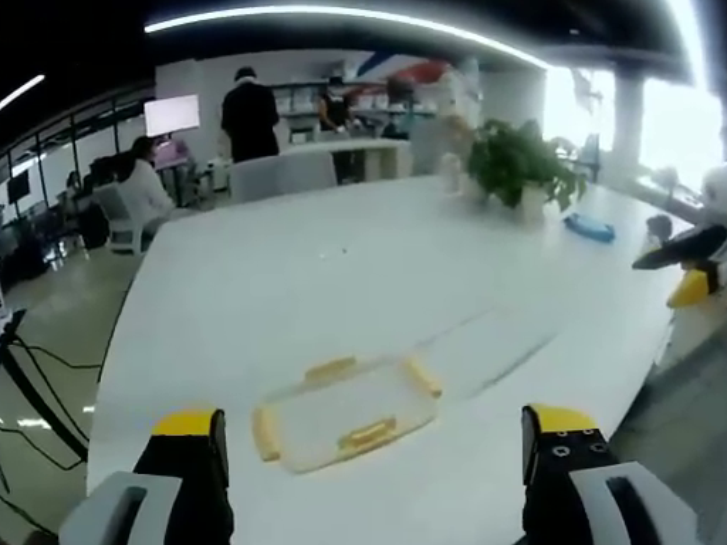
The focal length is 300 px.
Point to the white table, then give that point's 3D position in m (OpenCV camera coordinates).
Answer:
(379,270), at (0.031, -0.004, 0.573)

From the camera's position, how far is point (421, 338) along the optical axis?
1.323 ft

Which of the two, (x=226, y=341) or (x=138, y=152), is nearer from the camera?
(x=226, y=341)

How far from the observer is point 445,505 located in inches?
7.88

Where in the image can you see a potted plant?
(524,163)

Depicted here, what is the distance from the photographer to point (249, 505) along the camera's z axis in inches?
7.85

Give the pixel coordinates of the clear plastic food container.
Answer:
[337,415]

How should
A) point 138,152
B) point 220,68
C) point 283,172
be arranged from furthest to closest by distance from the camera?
point 220,68 → point 138,152 → point 283,172

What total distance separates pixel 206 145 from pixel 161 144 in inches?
73.75

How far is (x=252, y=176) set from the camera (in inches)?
42.09

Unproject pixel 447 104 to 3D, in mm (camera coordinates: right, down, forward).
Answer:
(467, -945, 1458)

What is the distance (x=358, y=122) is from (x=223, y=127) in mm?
3271

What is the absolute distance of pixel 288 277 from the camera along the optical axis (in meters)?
0.564

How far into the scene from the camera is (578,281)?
1.658ft

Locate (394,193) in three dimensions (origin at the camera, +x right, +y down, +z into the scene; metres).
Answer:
(0.111, -0.290, 1.083)

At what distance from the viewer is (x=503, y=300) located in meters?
0.472

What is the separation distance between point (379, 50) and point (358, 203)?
491.2cm

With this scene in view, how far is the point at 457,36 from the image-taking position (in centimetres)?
382.3

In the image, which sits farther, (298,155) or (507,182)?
(298,155)

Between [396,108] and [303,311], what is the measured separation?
4956 mm
